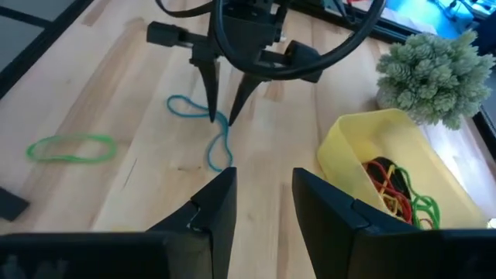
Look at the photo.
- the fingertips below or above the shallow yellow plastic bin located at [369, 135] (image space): below
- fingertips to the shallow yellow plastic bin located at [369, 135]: 12.3 inches
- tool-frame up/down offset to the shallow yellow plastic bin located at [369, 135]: down by 2.8 inches
